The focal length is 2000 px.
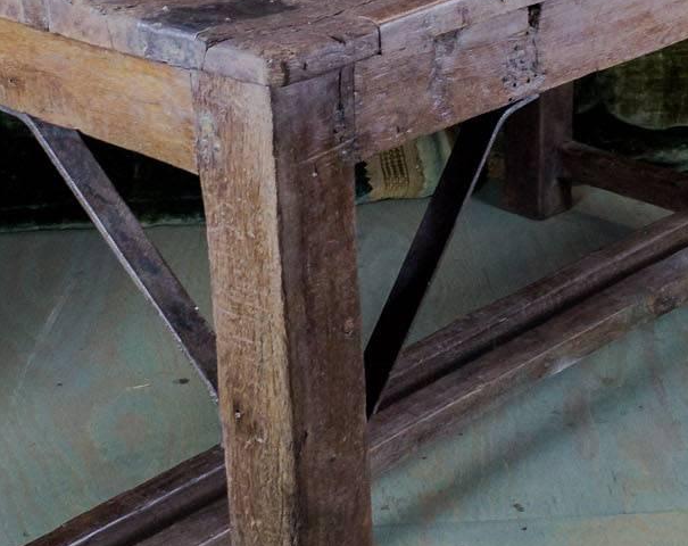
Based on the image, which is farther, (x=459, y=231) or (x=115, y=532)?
(x=459, y=231)

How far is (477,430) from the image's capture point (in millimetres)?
2441

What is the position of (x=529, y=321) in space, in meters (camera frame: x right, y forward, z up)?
(0.22, 2.41, -0.06)

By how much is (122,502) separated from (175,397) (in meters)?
0.51

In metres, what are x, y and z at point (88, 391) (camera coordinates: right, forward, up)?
(-0.33, 2.56, -0.15)

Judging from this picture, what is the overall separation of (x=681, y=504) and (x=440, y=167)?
42.2 inches

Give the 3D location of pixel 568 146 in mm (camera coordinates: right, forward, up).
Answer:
(335, 2988, 189)

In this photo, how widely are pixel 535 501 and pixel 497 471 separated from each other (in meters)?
0.08

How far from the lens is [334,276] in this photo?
141 cm

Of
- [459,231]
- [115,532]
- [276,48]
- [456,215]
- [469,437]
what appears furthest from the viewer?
[459,231]

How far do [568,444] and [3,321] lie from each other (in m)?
0.83

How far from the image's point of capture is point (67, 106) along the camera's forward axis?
1.49 m

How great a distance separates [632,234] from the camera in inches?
102

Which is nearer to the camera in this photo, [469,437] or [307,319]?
[307,319]

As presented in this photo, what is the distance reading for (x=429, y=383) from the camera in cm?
228

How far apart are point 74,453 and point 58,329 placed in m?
0.35

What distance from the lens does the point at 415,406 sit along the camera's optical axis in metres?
2.21

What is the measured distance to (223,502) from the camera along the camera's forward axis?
2.04m

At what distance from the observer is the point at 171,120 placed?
1.41 m

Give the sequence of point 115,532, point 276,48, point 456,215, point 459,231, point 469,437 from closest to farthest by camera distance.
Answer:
point 276,48 < point 456,215 < point 115,532 < point 469,437 < point 459,231

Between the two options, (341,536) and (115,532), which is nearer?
(341,536)

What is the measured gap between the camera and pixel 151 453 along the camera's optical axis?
2404mm

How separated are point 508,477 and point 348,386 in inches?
36.0
